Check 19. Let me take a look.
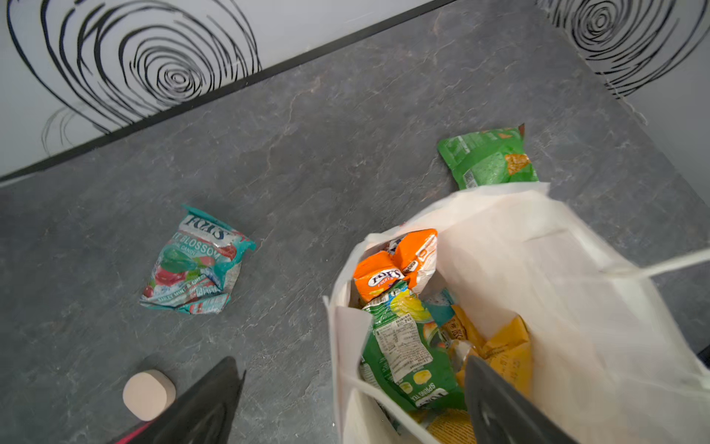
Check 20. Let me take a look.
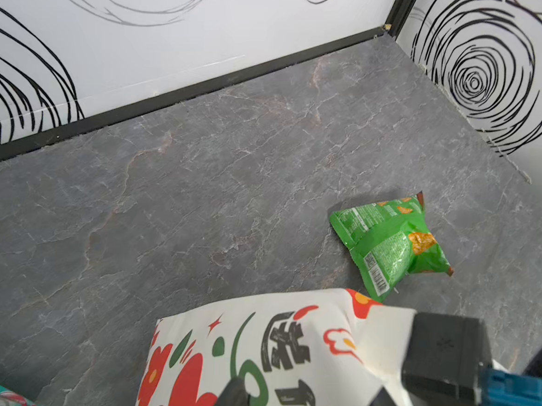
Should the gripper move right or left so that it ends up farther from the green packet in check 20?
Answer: left
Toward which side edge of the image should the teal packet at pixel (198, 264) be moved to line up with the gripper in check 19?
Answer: right
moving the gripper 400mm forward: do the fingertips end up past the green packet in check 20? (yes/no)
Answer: yes
